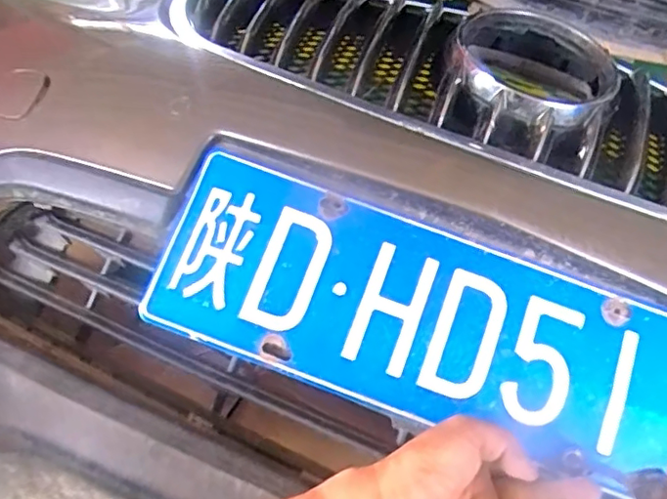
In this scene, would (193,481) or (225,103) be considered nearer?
(193,481)

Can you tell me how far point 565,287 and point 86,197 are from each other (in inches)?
14.86

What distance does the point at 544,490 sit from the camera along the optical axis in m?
0.38

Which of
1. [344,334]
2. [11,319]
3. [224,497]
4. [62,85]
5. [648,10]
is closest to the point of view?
[224,497]

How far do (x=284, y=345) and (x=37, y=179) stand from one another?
249mm

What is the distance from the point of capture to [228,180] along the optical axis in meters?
0.44

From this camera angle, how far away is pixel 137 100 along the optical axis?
1.999 feet

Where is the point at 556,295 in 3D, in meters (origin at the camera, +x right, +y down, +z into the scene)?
(0.165, 0.034, 0.410)

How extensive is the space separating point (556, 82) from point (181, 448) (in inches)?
20.55

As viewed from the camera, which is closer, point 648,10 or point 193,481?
point 193,481

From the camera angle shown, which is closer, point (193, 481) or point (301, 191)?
point (193, 481)

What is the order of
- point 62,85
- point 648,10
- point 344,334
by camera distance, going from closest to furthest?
point 344,334, point 62,85, point 648,10

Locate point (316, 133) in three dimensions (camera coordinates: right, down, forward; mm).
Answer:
(-17, -117, 566)

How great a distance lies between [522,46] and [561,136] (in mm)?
156

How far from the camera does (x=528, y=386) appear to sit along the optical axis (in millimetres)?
398

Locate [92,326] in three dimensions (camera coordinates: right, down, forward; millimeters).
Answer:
(-200, 64, 492)

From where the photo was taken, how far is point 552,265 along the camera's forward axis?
0.42 metres

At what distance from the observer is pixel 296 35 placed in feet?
1.97

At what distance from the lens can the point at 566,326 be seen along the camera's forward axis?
404mm

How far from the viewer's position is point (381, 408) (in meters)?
0.40

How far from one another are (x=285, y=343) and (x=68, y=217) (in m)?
0.25

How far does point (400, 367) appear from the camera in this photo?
1.335 feet

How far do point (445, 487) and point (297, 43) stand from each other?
44.1 centimetres
